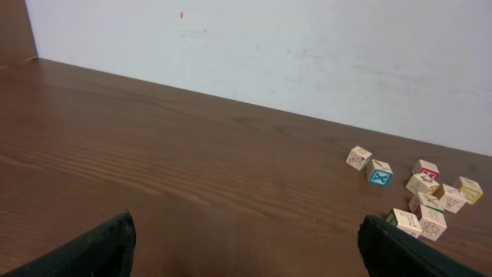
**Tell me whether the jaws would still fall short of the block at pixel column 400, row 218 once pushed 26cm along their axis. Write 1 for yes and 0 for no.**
0

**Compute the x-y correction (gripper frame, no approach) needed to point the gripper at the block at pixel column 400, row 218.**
19.9cm to the right, 16.2cm down

